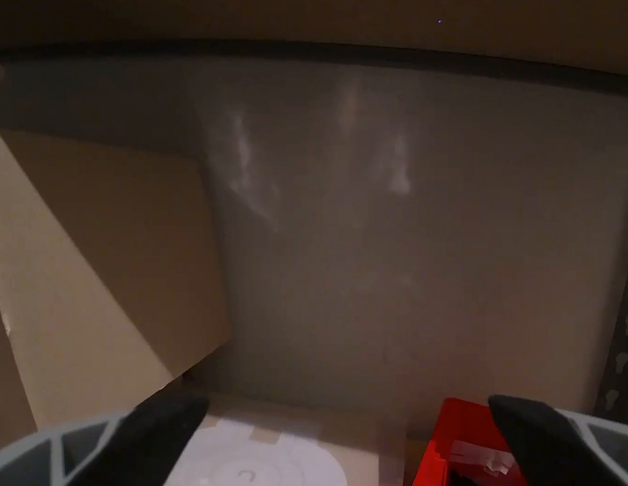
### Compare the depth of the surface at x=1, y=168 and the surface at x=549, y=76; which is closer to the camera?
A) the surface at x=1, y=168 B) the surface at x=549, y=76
A

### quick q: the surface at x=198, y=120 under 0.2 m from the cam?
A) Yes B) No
B

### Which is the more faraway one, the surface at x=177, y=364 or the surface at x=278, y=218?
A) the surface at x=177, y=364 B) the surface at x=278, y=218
B

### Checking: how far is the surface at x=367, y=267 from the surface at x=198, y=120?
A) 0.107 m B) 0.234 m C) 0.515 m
B

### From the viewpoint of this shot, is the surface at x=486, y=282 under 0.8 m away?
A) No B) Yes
B

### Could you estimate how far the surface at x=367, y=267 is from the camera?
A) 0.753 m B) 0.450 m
B

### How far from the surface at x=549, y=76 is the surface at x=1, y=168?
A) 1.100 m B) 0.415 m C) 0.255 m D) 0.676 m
B

